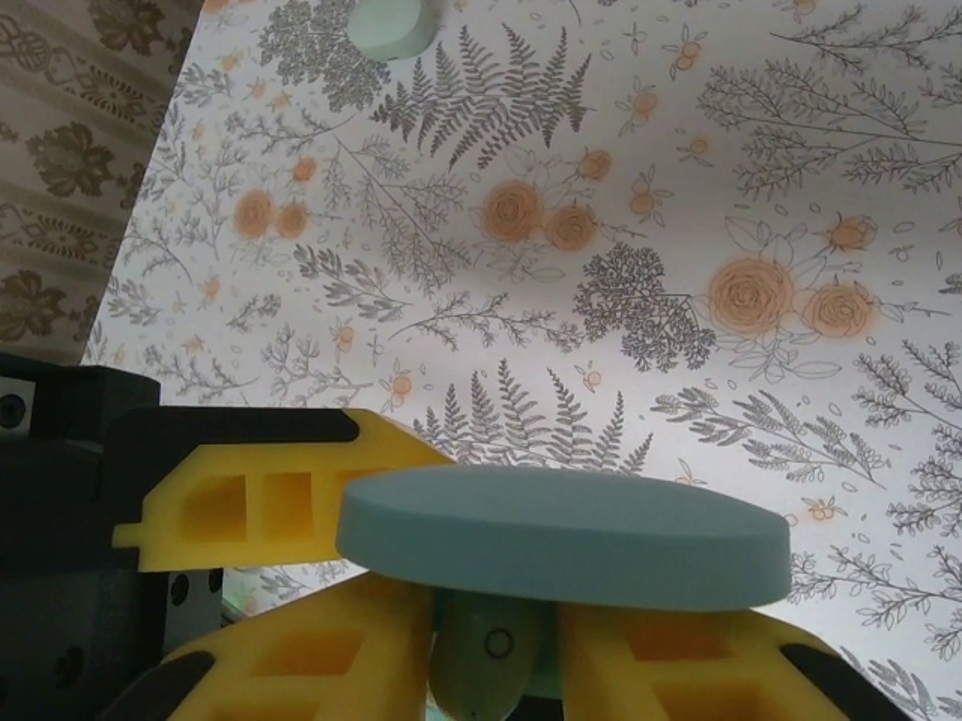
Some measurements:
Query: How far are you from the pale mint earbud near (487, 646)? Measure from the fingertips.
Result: 1.1 centimetres
